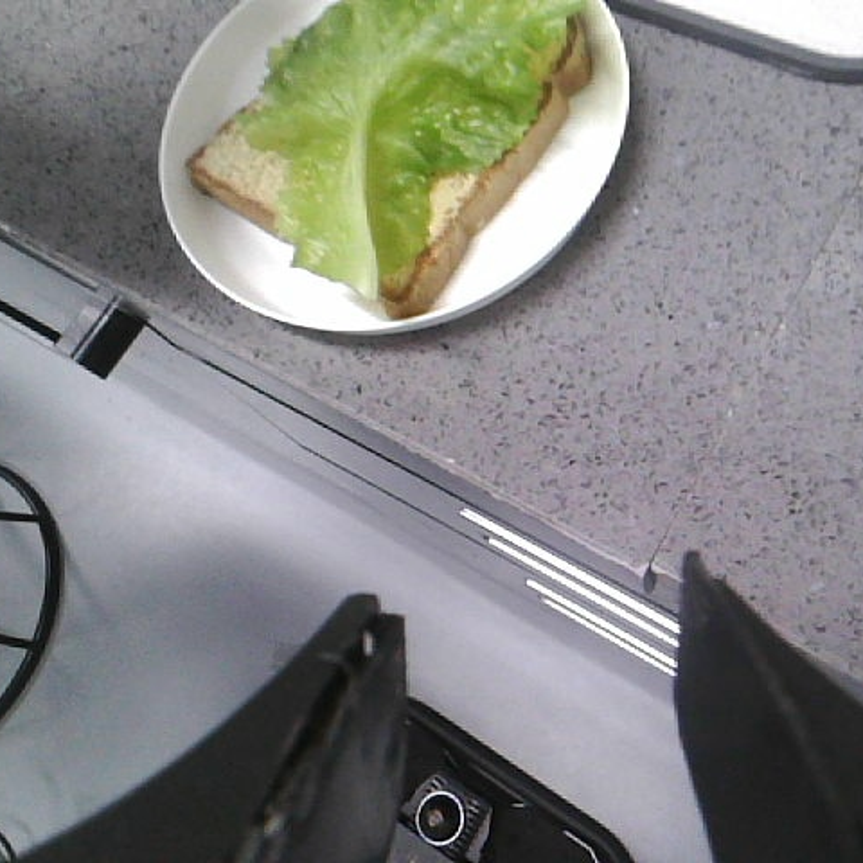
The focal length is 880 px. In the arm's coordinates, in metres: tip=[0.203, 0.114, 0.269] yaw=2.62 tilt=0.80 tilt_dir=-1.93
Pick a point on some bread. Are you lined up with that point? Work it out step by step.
Bread: at (245, 178)
Going straight down, the gripper lands at: (635, 741)
Gap right in the image: about -0.127 m
Gap up in the image: about 0.199 m
Image right, in the arm's axes = (cos(yaw), sin(yaw)) = (cos(2.62), sin(2.62)) = (-0.867, 0.498)
Image up, in the arm's axes = (-sin(yaw), cos(yaw)) = (-0.498, -0.867)
Move = gap right * image right + gap up * image up = -0.127 * (-0.867, 0.498) + 0.199 * (-0.498, -0.867) = (0.011, -0.236) m
New position = tip + move = (0.203, 0.114) + (0.011, -0.236) = (0.214, -0.122) m
Distance to move = sqrt(0.011^2 + (-0.236)^2) = 0.236 m
Lined up (within 0.02 m)? 0.236 >= 0.02, so no
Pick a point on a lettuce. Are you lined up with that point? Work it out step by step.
Lettuce: at (398, 94)
Going straight down, the gripper lands at: (635, 741)
Gap right in the image: about -0.062 m
Gap up in the image: about 0.211 m
Image right, in the arm's axes = (cos(yaw), sin(yaw)) = (cos(2.62), sin(2.62)) = (-0.867, 0.498)
Image up, in the arm's axes = (-sin(yaw), cos(yaw)) = (-0.498, -0.867)
Move = gap right * image right + gap up * image up = -0.062 * (-0.867, 0.498) + 0.211 * (-0.498, -0.867) = (-0.051, -0.214) m
New position = tip + move = (0.203, 0.114) + (-0.051, -0.214) = (0.152, -0.100) m
Distance to move = sqrt((-0.051)^2 + (-0.214)^2) = 0.220 m
Lined up (within 0.02 m)? 0.220 >= 0.02, so no
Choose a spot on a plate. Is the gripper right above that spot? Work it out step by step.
Plate: at (241, 259)
Going straight down, the gripper lands at: (635, 741)
Gap right in the image: about -0.133 m
Gap up in the image: about 0.174 m
Image right, in the arm's axes = (cos(yaw), sin(yaw)) = (cos(2.62), sin(2.62)) = (-0.867, 0.498)
Image up, in the arm's axes = (-sin(yaw), cos(yaw)) = (-0.498, -0.867)
Move = gap right * image right + gap up * image up = -0.133 * (-0.867, 0.498) + 0.174 * (-0.498, -0.867) = (0.029, -0.217) m
New position = tip + move = (0.203, 0.114) + (0.029, -0.217) = (0.232, -0.103) m
Distance to move = sqrt(0.029^2 + (-0.217)^2) = 0.219 m
Lined up (within 0.02 m)? 0.219 >= 0.02, so no
